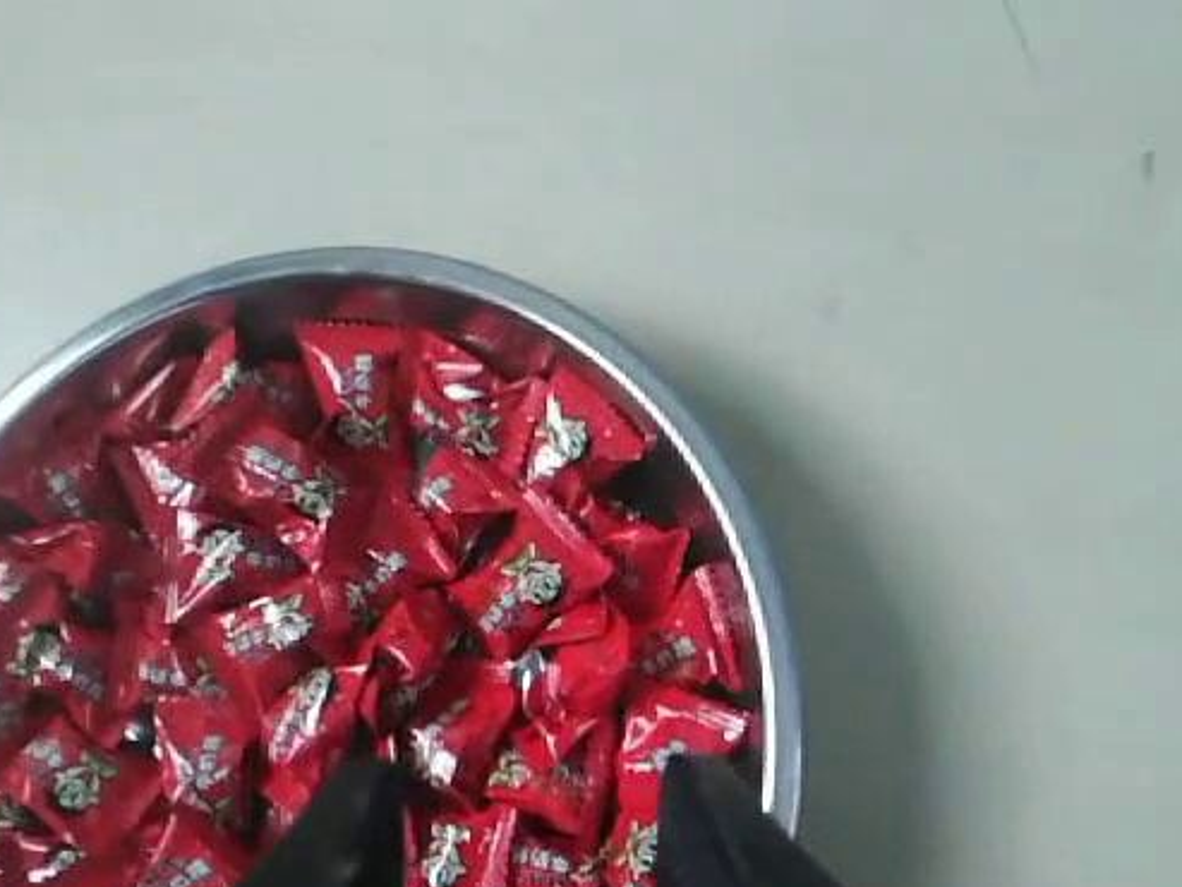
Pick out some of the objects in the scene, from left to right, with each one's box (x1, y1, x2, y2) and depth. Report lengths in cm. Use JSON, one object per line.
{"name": "red candy packet", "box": [5, 717, 161, 853], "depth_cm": 29.3}
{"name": "red candy packet", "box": [153, 695, 254, 829], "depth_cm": 29.1}
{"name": "red candy packet", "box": [163, 511, 302, 623], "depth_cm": 29.5}
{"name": "red candy packet", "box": [194, 575, 352, 707], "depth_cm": 28.7}
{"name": "red candy packet", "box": [264, 664, 364, 808], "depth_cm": 28.5}
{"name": "red candy packet", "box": [295, 324, 405, 458], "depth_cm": 30.4}
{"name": "red candy packet", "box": [405, 657, 515, 801], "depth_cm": 27.9}
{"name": "red candy packet", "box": [448, 491, 614, 657], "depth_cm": 27.6}
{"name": "red candy packet", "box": [484, 719, 616, 844], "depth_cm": 26.6}
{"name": "red candy packet", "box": [515, 602, 633, 719], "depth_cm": 27.0}
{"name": "red candy packet", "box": [520, 364, 652, 484], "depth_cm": 28.1}
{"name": "red candy packet", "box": [619, 683, 750, 820], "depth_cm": 26.4}
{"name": "red candy packet", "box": [633, 561, 750, 690], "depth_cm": 26.5}

